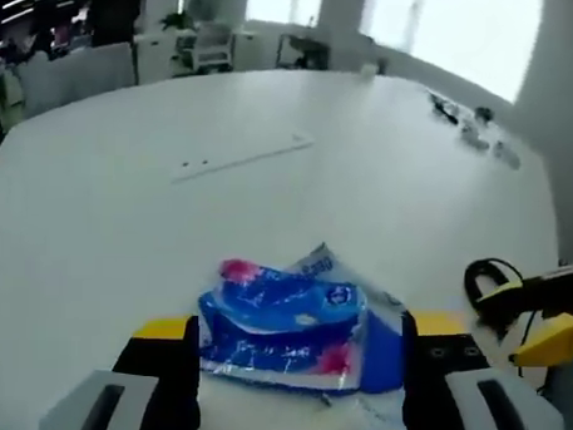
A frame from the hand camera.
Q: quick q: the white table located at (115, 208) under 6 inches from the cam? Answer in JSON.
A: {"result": false}
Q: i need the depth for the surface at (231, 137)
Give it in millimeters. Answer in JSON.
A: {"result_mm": 484}
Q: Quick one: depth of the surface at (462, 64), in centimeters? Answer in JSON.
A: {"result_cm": 166.4}
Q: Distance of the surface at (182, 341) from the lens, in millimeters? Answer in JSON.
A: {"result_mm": 82}
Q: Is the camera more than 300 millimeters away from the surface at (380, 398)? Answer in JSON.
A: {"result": false}
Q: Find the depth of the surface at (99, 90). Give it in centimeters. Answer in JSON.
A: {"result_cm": 66.5}
